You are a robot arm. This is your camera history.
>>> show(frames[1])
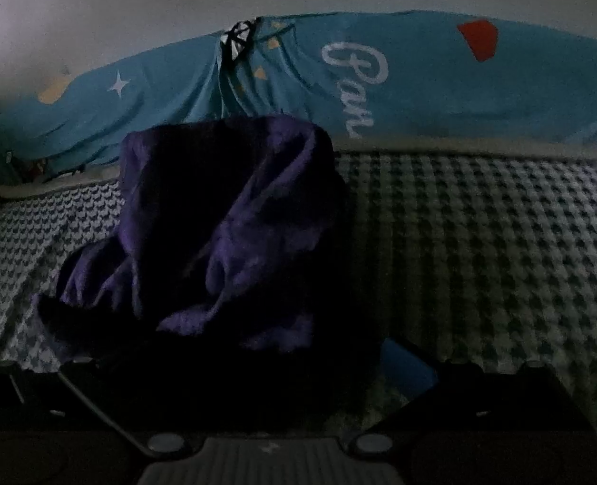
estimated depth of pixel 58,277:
31 cm
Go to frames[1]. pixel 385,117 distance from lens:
43 cm
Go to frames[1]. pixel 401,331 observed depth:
25 cm
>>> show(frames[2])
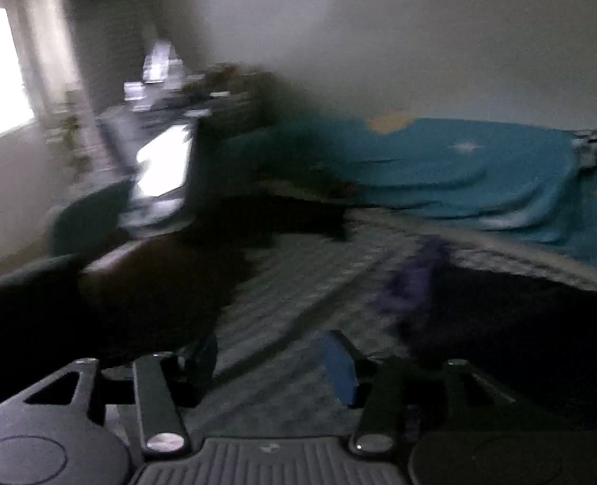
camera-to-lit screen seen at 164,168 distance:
23 cm
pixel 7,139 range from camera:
185 cm
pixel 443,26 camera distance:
49 cm
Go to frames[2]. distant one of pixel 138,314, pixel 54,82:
pixel 54,82
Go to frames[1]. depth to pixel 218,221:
26 cm
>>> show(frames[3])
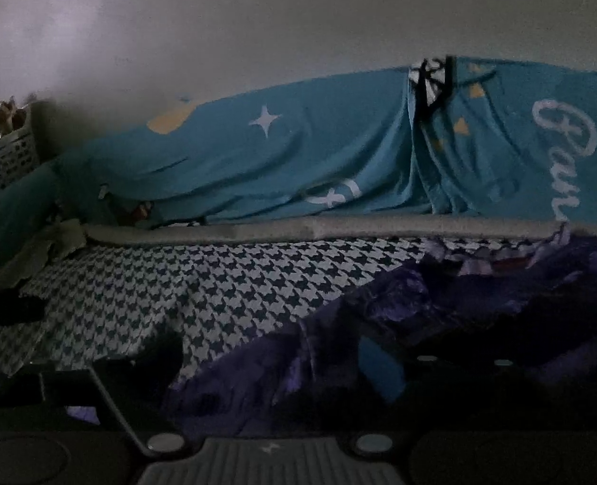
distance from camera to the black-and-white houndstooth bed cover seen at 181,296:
36 cm
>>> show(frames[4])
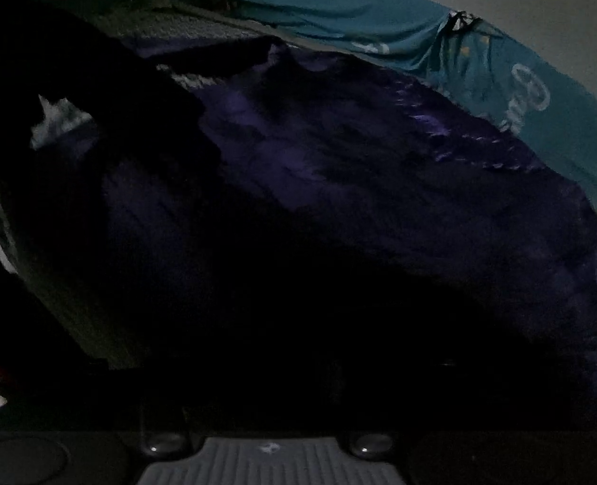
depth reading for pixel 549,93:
44 cm
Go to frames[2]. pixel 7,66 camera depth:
171 cm
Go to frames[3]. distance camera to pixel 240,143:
44 cm
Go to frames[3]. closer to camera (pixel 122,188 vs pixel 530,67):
pixel 530,67
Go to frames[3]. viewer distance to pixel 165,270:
42 cm
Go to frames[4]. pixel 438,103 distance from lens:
44 cm
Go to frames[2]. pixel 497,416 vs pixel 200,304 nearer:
pixel 497,416
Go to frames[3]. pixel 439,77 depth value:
33 cm
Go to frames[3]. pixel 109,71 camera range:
54 cm
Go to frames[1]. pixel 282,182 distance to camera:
23 cm
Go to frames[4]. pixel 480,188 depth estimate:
31 cm
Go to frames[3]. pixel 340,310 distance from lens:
27 cm
